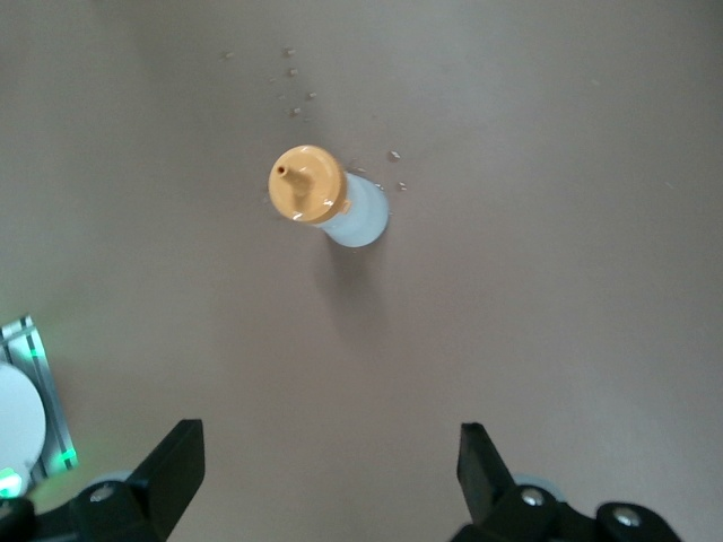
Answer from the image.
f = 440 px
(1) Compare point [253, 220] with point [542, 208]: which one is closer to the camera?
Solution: Point [542, 208]
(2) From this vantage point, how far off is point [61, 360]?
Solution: About 0.537 m
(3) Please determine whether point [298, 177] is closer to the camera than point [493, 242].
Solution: Yes
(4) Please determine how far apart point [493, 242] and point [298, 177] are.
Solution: About 0.215 m
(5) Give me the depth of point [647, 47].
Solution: About 0.398 m
